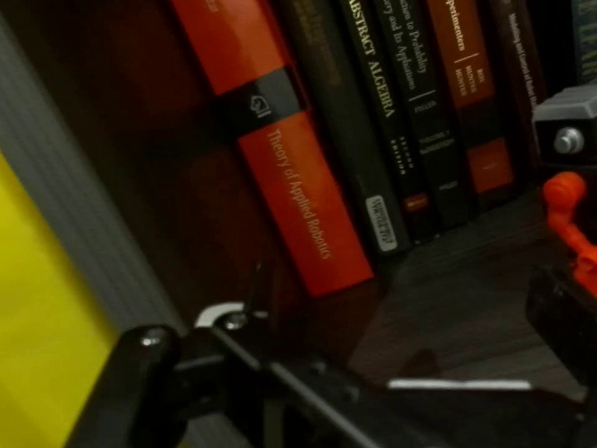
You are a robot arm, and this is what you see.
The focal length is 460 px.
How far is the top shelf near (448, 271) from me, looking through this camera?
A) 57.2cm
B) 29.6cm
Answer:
B) 29.6cm
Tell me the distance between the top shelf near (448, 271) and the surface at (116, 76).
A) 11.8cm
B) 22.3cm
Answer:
B) 22.3cm
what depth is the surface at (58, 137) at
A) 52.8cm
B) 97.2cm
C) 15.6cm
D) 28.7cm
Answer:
C) 15.6cm
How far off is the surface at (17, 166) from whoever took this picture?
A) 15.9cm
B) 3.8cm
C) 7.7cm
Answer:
A) 15.9cm
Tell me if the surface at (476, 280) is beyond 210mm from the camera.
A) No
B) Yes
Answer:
B) Yes
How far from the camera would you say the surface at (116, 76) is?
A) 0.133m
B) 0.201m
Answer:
B) 0.201m
